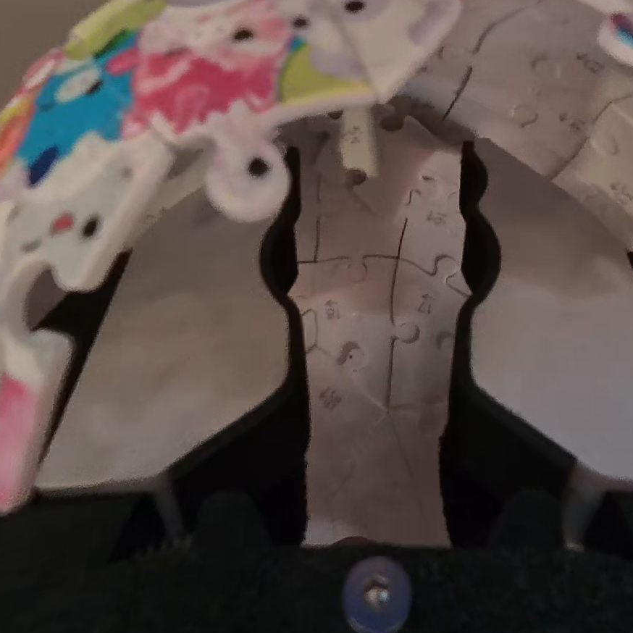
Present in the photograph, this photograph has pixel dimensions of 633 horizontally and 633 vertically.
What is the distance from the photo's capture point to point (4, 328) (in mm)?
46

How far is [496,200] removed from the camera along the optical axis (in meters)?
0.099

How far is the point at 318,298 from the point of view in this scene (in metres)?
0.163

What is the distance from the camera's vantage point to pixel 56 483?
7.0 cm

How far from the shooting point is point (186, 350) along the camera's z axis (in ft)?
0.267

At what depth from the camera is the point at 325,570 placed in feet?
0.187

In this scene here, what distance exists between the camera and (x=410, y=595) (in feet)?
0.181

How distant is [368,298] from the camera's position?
0.530 ft

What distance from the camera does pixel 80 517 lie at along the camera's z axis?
6.8 centimetres
